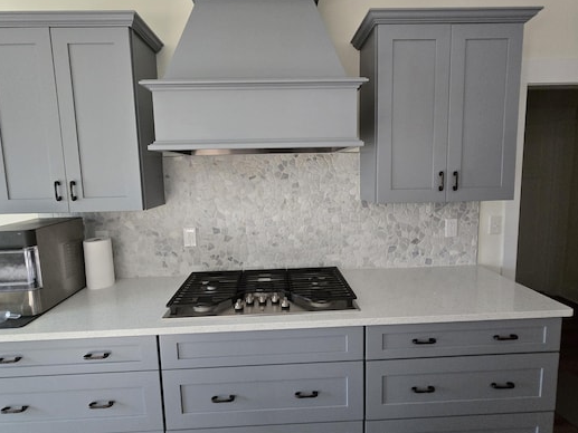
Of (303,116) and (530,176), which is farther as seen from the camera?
(530,176)

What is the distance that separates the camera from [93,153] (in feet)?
5.37

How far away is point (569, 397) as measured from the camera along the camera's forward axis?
2.31m

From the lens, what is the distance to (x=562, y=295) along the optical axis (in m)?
3.98

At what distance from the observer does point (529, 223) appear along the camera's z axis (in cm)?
393

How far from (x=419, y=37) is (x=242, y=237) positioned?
1.51 metres

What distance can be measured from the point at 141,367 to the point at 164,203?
3.15 feet

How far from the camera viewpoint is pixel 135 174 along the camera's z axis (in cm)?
166

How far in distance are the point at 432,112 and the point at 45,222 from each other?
217cm

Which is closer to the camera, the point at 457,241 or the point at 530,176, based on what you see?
the point at 457,241

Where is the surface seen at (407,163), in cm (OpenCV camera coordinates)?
(64, -29, 175)

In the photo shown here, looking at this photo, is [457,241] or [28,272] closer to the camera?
[28,272]

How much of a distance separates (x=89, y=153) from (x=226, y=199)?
2.58 ft

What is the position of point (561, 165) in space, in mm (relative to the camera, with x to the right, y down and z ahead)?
(3184, -601, 3789)

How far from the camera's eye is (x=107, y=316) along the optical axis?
1.53m

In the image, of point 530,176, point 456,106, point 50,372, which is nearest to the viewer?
point 50,372

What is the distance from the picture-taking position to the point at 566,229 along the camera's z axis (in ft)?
12.8

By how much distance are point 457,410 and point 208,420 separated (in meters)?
1.19

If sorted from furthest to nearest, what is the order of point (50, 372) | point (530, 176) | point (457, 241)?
1. point (530, 176)
2. point (457, 241)
3. point (50, 372)

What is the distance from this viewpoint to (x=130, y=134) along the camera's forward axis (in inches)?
64.3

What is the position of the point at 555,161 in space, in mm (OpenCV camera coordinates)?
(3110, -654, 3792)

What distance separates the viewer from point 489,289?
5.84 ft

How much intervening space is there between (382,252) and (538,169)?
2971 mm
